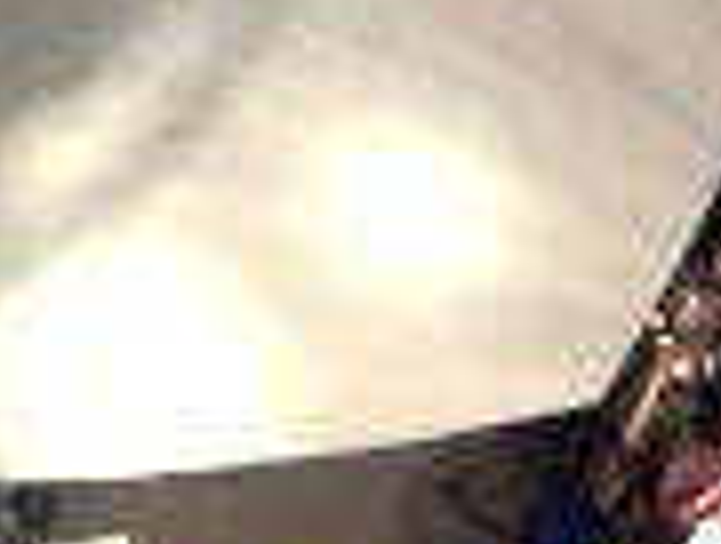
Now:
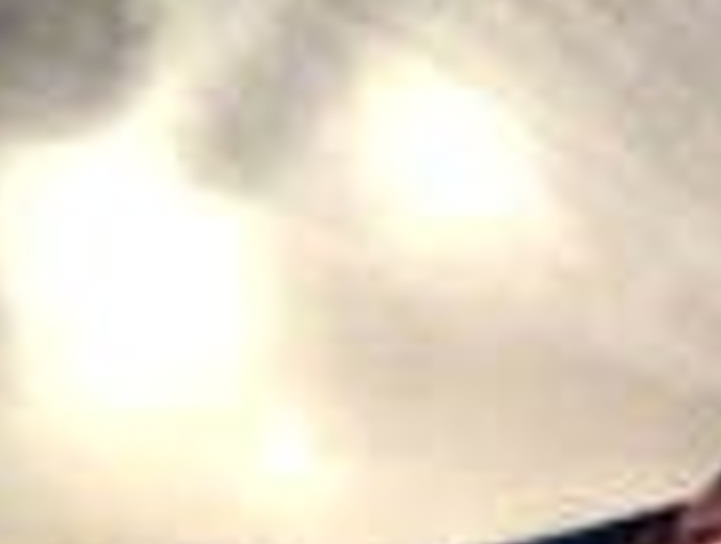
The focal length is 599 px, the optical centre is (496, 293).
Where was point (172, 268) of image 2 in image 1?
[169, 231]
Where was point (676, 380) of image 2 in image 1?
[525, 289]
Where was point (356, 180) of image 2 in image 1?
[259, 171]
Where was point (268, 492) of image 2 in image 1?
[243, 383]
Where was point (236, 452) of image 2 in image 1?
[219, 351]
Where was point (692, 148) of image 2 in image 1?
[466, 121]
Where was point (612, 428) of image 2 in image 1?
[484, 330]
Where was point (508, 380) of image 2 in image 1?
[386, 291]
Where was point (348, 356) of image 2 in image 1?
[276, 278]
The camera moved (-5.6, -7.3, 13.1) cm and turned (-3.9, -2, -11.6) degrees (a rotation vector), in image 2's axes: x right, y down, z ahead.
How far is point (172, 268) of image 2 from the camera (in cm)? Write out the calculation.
Same point in image 1: (169, 231)
Lens distortion: too large to triangulate
Estimated depth ≈ 14.5 cm
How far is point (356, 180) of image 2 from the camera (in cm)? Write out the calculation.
Same point in image 1: (259, 171)
Lens distortion: too large to triangulate
Estimated depth ≈ 15.8 cm
